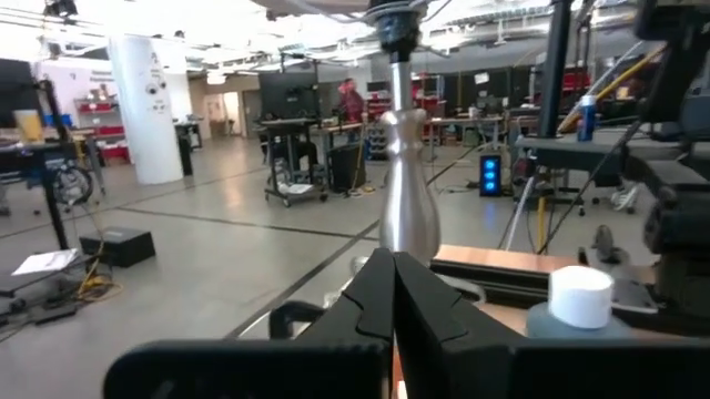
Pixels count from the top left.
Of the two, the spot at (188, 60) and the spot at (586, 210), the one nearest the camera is the spot at (586, 210).
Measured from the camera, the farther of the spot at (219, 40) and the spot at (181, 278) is the spot at (219, 40).
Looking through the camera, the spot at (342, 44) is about 16.8 ft away.
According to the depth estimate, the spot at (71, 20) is 14.4 ft from the camera.
